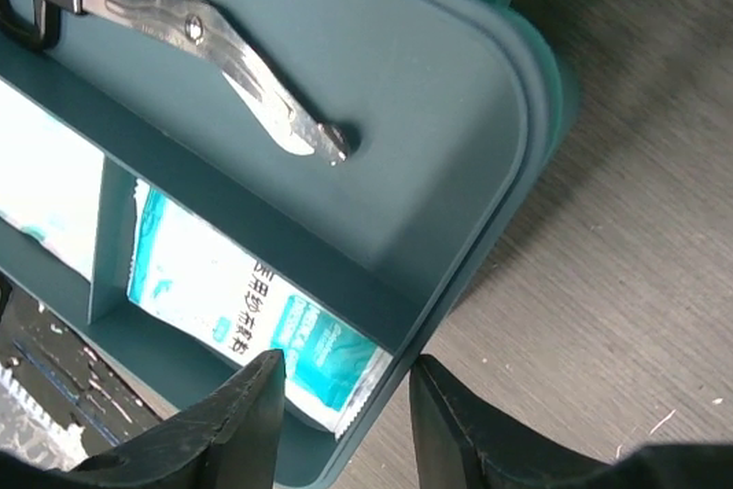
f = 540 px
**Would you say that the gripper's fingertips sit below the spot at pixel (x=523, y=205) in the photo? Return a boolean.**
true

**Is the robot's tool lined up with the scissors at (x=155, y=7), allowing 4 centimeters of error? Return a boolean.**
false

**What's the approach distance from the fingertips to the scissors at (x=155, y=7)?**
8.6 centimeters

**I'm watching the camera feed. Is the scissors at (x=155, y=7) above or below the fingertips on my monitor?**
above

